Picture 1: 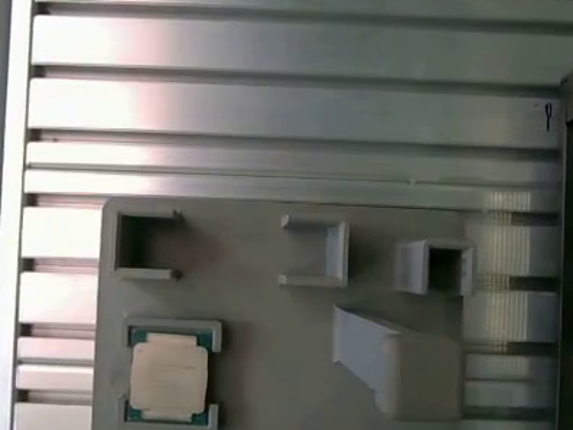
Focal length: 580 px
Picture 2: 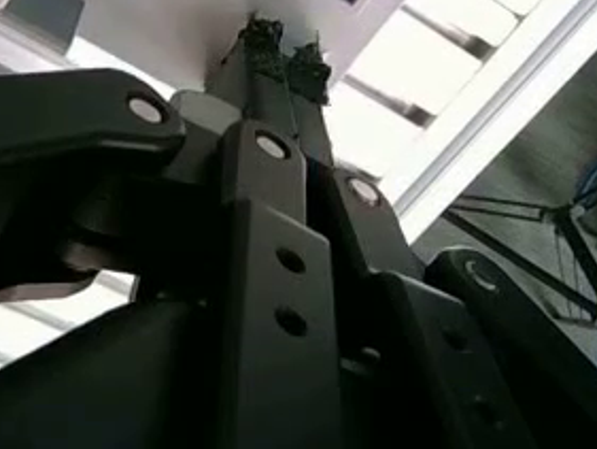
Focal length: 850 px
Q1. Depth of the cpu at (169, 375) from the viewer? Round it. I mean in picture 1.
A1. 32 cm

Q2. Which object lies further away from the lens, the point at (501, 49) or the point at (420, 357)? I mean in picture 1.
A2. the point at (501, 49)

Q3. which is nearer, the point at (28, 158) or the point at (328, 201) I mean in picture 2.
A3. the point at (28, 158)

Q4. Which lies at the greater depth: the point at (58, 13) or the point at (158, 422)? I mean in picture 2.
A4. the point at (58, 13)

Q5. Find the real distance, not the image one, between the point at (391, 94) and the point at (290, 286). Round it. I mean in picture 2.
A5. 29 cm

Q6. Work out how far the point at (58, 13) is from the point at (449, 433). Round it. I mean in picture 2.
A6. 27 cm

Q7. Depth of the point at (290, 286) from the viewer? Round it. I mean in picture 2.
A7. 9 cm

